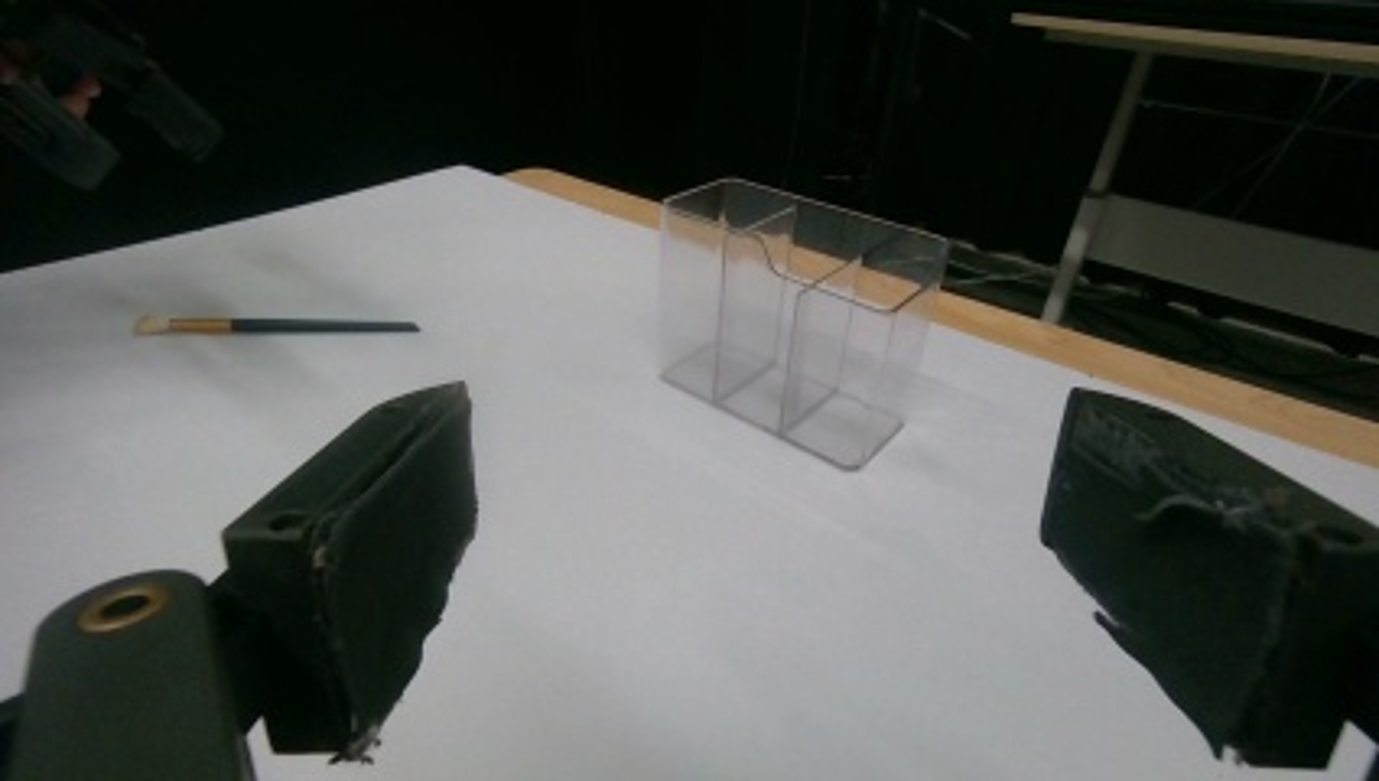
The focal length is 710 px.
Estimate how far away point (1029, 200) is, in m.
2.03
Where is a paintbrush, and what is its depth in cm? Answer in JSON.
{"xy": [151, 323], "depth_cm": 42.0}
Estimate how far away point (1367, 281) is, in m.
1.30
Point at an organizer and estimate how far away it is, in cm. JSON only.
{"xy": [772, 366], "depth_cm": 34.0}
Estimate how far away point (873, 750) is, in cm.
22.3
